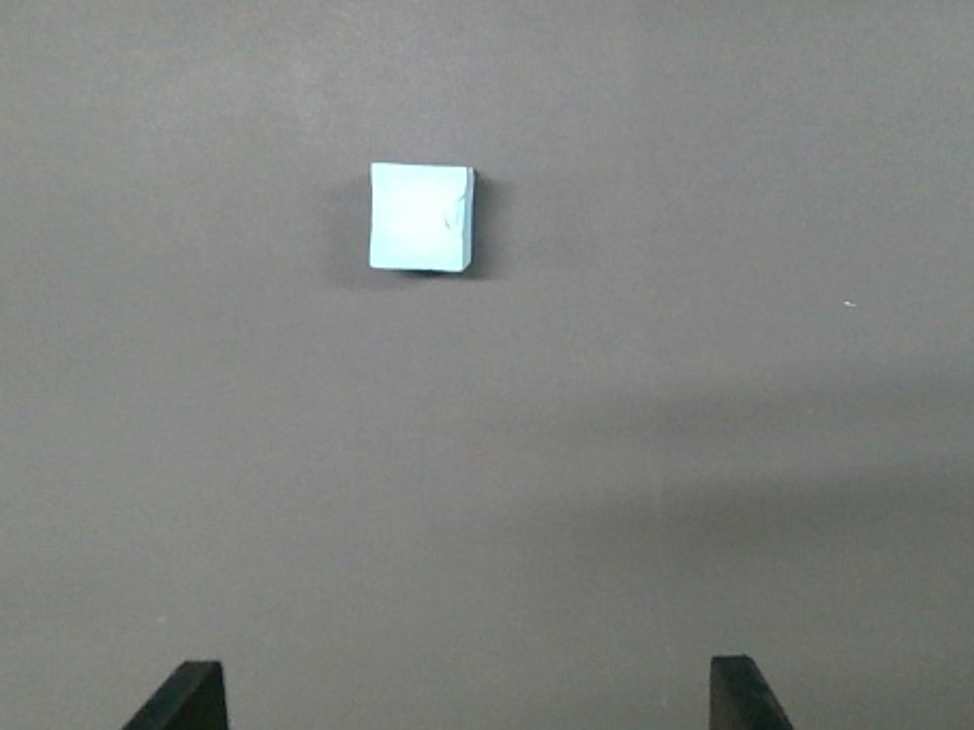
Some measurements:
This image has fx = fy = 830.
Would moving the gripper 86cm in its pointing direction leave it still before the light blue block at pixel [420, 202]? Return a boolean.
False
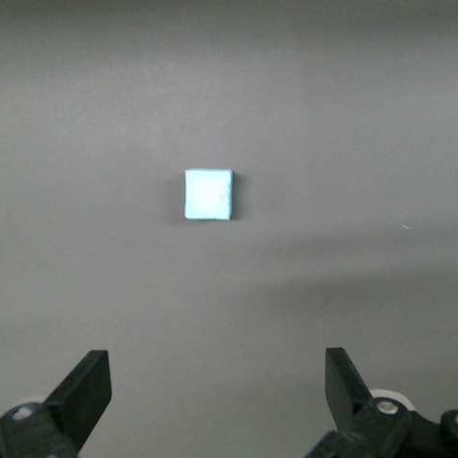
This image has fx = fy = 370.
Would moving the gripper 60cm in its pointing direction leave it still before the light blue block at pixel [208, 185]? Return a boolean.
False
